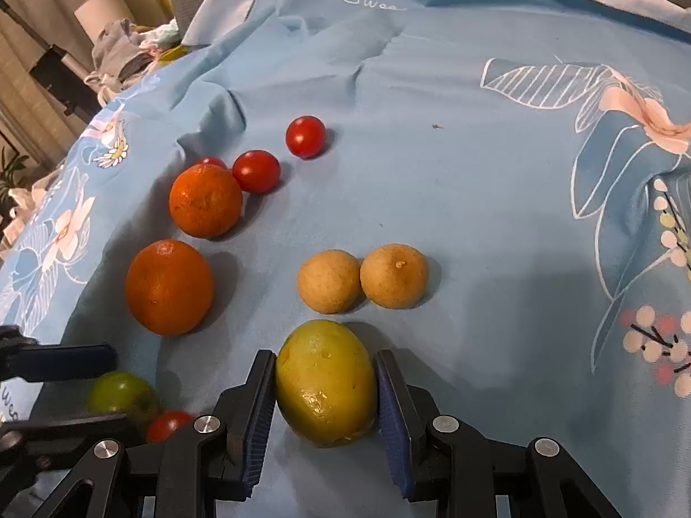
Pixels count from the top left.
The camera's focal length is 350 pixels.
Q1. the spot where the yellow-green fruit seen at (x=325, y=373) is: what camera-relative move (left/right, up/down, forward/back) gets the green fruit seen at (x=125, y=393) there? Answer in centimetres.
A1. right: 8.3, then up: 2.2, then back: 2.3

Q2. The yellow-green fruit seen at (x=325, y=373) wider than 6 centimeters?
A2. no

